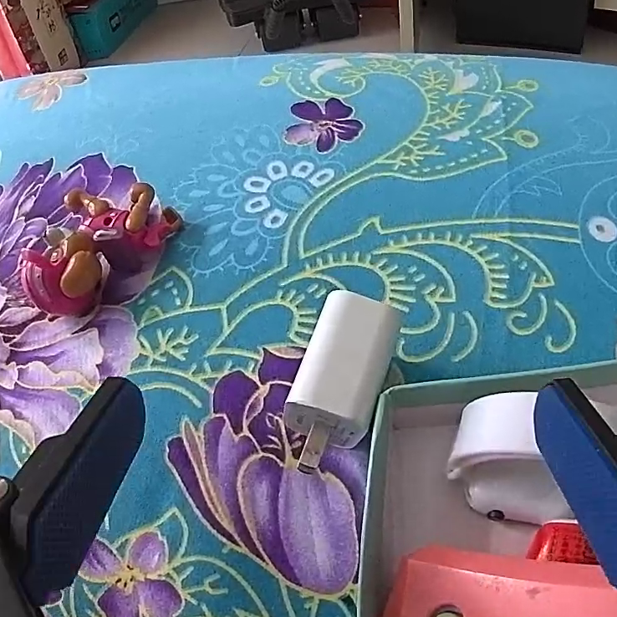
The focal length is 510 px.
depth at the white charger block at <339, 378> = 154 mm
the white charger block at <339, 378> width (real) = 26 mm
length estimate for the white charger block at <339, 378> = 62 mm
